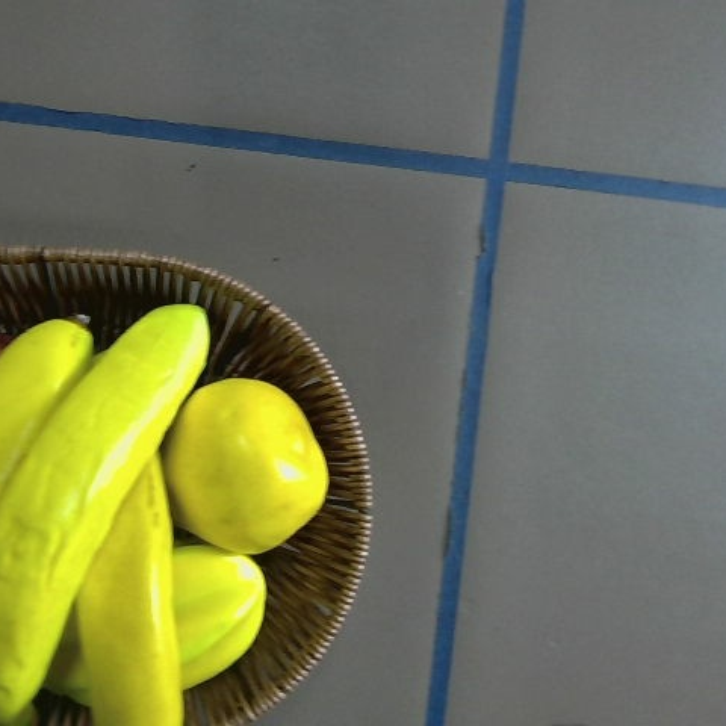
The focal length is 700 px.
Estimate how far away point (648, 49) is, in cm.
36.7
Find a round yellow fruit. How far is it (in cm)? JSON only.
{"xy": [247, 472], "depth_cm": 28.8}
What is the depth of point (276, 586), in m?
0.350
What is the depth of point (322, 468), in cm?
31.4
